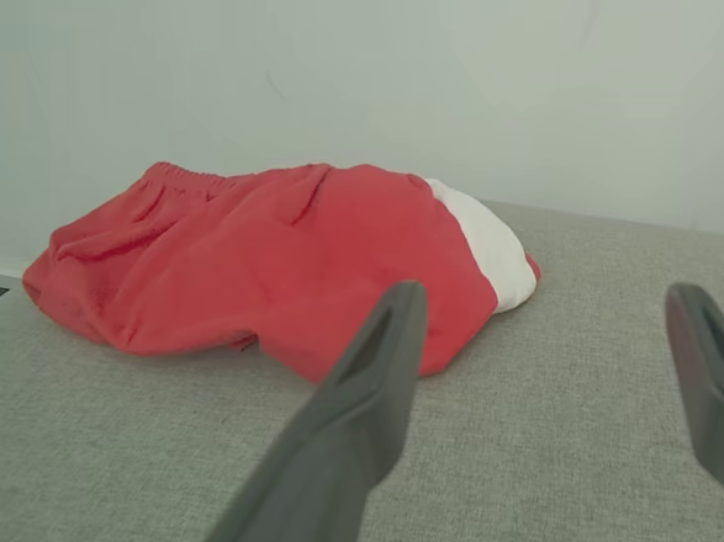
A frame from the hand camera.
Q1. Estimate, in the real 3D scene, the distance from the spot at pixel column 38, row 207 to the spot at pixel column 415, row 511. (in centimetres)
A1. about 76.7 centimetres

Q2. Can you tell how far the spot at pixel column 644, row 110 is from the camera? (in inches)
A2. about 21.6 inches

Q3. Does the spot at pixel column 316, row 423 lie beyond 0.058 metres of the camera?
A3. yes

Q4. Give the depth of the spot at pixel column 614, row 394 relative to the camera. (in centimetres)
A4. about 25.2 centimetres

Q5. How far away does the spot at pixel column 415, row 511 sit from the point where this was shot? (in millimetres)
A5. about 219 millimetres

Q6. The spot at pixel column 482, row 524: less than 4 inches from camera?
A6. no

